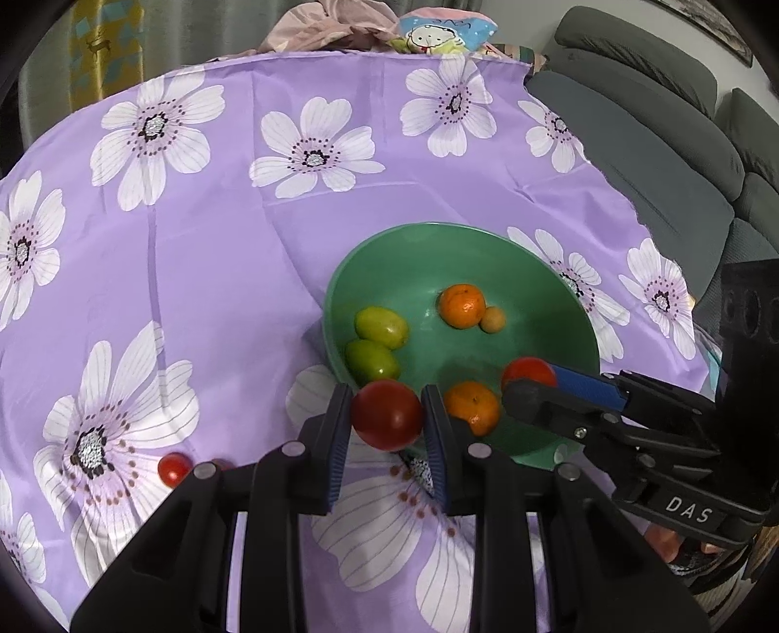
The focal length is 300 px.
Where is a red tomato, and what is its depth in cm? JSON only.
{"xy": [387, 414], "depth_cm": 10.5}
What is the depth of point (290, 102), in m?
0.405
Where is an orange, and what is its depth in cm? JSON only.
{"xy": [462, 306], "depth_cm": 26.0}
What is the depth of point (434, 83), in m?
0.454
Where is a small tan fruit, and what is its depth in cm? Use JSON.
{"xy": [492, 320], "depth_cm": 27.3}
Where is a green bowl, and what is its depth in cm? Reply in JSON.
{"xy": [467, 243], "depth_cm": 26.6}
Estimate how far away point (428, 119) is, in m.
0.515
